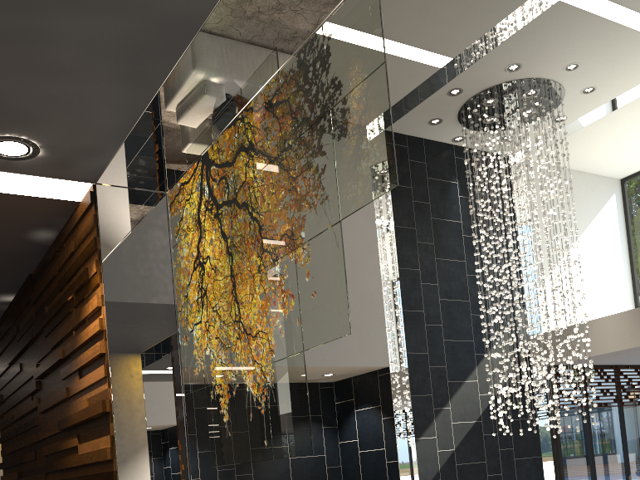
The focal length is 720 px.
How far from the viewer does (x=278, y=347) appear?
13.5 ft

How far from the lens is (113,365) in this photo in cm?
280

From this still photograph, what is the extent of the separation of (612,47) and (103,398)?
7.80 meters

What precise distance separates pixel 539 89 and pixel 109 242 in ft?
25.2

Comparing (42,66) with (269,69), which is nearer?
(42,66)

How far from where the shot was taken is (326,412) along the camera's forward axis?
9.83 m

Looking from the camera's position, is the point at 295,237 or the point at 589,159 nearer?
the point at 295,237

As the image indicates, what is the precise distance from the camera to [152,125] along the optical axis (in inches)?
104

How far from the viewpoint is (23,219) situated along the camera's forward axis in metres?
3.29

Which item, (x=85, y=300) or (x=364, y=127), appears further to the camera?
(x=364, y=127)

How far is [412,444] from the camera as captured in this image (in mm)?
8860

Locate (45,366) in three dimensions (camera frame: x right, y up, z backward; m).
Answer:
(-1.41, -0.62, -3.59)

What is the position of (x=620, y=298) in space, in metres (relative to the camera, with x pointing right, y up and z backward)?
(4.88, -0.96, -11.98)

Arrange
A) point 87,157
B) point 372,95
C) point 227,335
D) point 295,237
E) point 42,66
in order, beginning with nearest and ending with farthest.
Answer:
point 42,66 → point 87,157 → point 372,95 → point 295,237 → point 227,335

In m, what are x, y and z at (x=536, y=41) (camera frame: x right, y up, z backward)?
(2.32, 2.03, -8.61)

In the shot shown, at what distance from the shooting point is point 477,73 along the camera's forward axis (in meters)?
9.09

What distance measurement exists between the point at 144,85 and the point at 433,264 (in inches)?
310

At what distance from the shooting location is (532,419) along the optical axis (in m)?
10.1

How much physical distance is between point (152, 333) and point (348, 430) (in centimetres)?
713

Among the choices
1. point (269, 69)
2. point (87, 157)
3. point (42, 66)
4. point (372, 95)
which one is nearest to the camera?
point (42, 66)

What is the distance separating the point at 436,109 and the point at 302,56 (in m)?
5.87

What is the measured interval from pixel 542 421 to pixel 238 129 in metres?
7.39

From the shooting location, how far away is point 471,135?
9.59 metres
